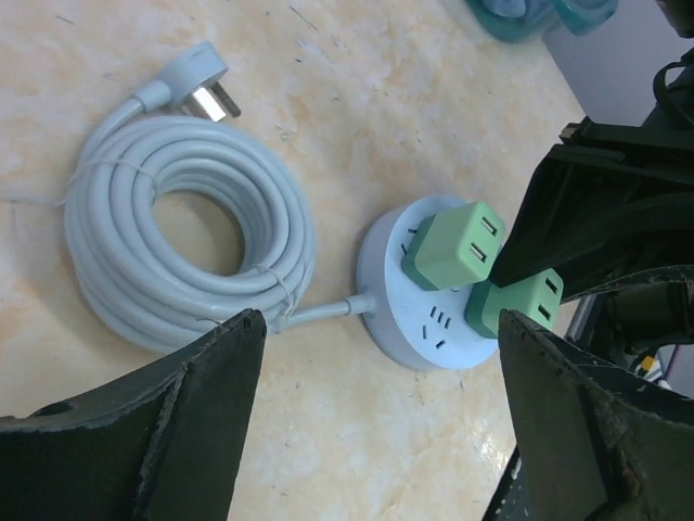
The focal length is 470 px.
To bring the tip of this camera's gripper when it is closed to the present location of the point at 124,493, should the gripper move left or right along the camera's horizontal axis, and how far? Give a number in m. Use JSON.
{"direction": "left", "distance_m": 0.043}

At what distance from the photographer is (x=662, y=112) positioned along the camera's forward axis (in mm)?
231

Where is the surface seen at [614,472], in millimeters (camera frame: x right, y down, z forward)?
(44, 35, 74)

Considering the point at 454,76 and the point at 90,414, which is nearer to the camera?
the point at 90,414

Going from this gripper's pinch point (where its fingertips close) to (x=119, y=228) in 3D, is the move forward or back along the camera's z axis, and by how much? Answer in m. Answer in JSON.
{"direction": "forward", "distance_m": 0.036}

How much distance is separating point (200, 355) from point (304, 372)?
0.493ft

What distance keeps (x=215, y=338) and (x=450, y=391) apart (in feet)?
0.738

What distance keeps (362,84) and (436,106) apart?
0.262 feet

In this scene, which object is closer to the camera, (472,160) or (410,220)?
(410,220)

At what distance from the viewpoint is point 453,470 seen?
0.287 meters

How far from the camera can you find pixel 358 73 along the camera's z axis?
0.346 meters

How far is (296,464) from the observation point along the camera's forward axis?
23.2 cm

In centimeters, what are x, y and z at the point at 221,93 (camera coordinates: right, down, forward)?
(-6.4, -8.5, 24.5)

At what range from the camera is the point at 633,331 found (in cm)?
42.5

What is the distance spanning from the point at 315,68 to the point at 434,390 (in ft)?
0.750

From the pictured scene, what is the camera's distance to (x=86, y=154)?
8.19 inches

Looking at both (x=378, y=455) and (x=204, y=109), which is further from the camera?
(x=378, y=455)

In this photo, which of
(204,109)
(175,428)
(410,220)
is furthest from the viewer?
(410,220)

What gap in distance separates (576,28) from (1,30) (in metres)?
0.458

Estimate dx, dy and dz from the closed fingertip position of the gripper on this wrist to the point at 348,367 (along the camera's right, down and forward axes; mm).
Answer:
(-9, 41, 117)

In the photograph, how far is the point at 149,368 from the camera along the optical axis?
0.100m

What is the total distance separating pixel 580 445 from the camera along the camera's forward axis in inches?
3.37

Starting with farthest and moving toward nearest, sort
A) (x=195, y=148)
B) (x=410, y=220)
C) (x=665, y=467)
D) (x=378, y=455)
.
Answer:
(x=410, y=220)
(x=378, y=455)
(x=195, y=148)
(x=665, y=467)

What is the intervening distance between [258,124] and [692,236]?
243 mm

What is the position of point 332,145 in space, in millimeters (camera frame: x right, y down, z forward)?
(-9, -75, 308)

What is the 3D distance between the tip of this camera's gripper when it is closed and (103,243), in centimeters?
10.9

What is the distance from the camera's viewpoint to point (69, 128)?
0.716ft
